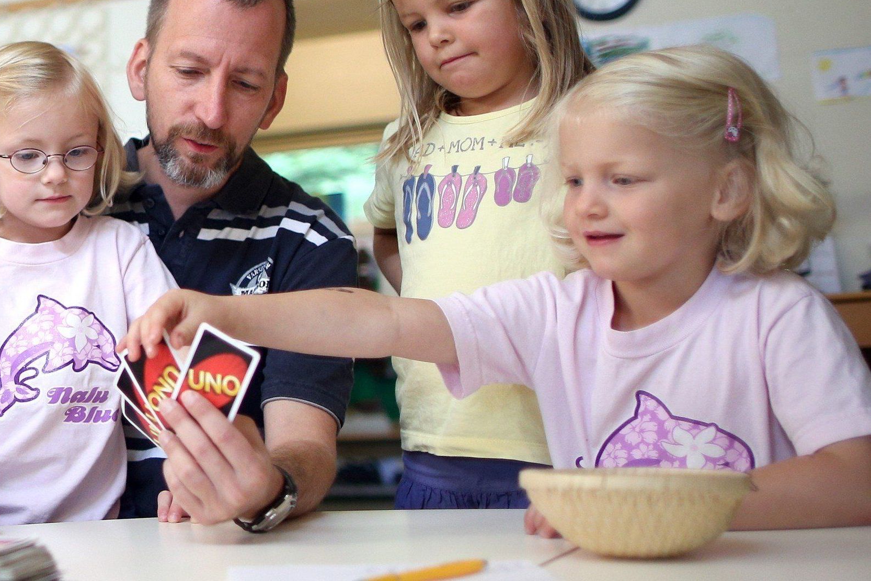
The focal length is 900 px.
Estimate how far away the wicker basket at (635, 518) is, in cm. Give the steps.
Opposite edges: (521, 486), (750, 486)
True span ≈ 20.8 cm
Apparent span = 750 − 521 = 229 px
Depth = focal length × true span ÷ apparent span = 900 × 20.8 ÷ 229 = 81.7 cm
